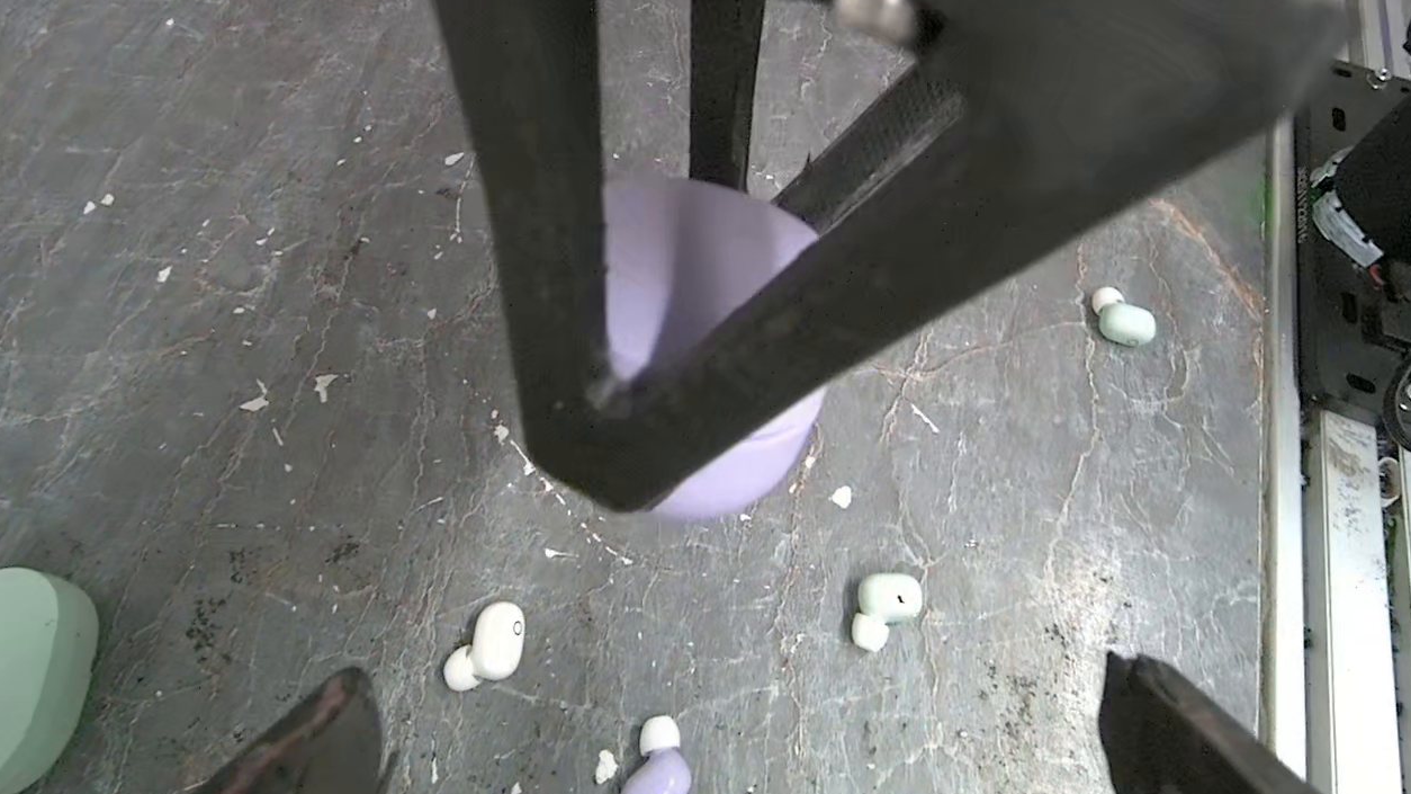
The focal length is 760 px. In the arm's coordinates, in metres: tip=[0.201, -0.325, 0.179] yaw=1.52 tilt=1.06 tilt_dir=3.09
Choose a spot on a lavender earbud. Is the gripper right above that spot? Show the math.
Lavender earbud: pixel (657, 784)
Where the gripper would land: (738, 792)
Gap right in the image: about -0.024 m
Gap up in the image: about 0.001 m
Image right, in the arm's axes = (cos(yaw), sin(yaw)) = (cos(1.52), sin(1.52)) = (0.051, 0.999)
Image up, in the arm's axes = (-sin(yaw), cos(yaw)) = (-0.999, 0.051)
Move = gap right * image right + gap up * image up = -0.024 * (0.051, 0.999) + 0.001 * (-0.999, 0.051) = (-0.002, -0.024) m
Goal = tip + move = (0.201, -0.325) + (-0.002, -0.024) = (0.199, -0.349) m
Distance to move = sqrt((-0.002)^2 + (-0.024)^2) = 0.024 m
Lined up (within 0.02 m)? 0.024 >= 0.02, so no
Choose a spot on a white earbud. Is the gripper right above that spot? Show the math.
White earbud: pixel (491, 643)
Where the gripper would land: (738, 792)
Gap right in the image: about -0.079 m
Gap up in the image: about 0.037 m
Image right, in the arm's axes = (cos(yaw), sin(yaw)) = (cos(1.52), sin(1.52)) = (0.051, 0.999)
Image up, in the arm's axes = (-sin(yaw), cos(yaw)) = (-0.999, 0.051)
Move = gap right * image right + gap up * image up = -0.079 * (0.051, 0.999) + 0.037 * (-0.999, 0.051) = (-0.041, -0.077) m
Goal = tip + move = (0.201, -0.325) + (-0.041, -0.077) = (0.160, -0.402) m
Distance to move = sqrt((-0.041)^2 + (-0.077)^2) = 0.087 m
Lined up (within 0.02 m)? 0.087 >= 0.02, so no
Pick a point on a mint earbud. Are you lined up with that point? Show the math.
Mint earbud: pixel (888, 598)
Where the gripper would land: (738, 792)
Gap right in the image: about 0.050 m
Gap up in the image: about 0.050 m
Image right, in the arm's axes = (cos(yaw), sin(yaw)) = (cos(1.52), sin(1.52)) = (0.051, 0.999)
Image up, in the arm's axes = (-sin(yaw), cos(yaw)) = (-0.999, 0.051)
Move = gap right * image right + gap up * image up = 0.050 * (0.051, 0.999) + 0.050 * (-0.999, 0.051) = (-0.047, 0.053) m
Goal = tip + move = (0.201, -0.325) + (-0.047, 0.053) = (0.154, -0.272) m
Distance to move = sqrt((-0.047)^2 + 0.053^2) = 0.071 m
Lined up (within 0.02 m)? 0.071 >= 0.02, so no
